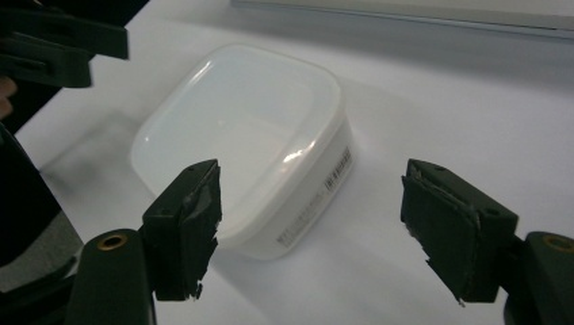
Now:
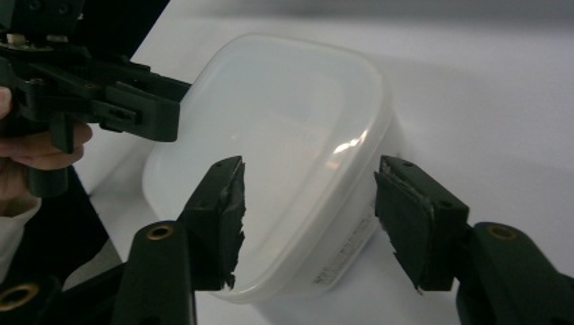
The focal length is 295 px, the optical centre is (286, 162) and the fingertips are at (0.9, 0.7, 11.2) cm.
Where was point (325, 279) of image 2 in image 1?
[285, 240]
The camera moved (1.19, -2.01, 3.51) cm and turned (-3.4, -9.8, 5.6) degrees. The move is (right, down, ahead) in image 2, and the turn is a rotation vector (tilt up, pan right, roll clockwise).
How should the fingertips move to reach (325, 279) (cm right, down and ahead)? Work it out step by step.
Same point in image 1: (285, 240)
Lens distortion: small
With the camera's turn undone = (285, 240) rotated by (3.4, 9.8, -5.6) degrees = (342, 220)
Parallax in y = 220 - 279 = -59 px
Pixels from centre = 220 - 162 = 58 px
Depth = (focal length * move down - pixels from centre * move ahead) / parallax = (295 * (-2.01) - 58 * 3.51) / (-59) = (-592.95 - 203.58) / (-59) = -796.53 / (-59) = 13.5 cm
Right of the camera = (x - centre x) * depth / focal length = (325 - 286) * 13.5 / 295 = 1.8 cm
Down from the camera = (y - centre y) * depth / focal length = (279 - 162) * 13.5 / 295 = 5.4 cm
From the fingertips = (right, down, depth) - fingertips = (1.8, 5.4, 13.5) - (0.9, 0.7, 11.2) = (0.9, 4.7, 2.3) cm
If I closed now, would that point be between the fingertips? no
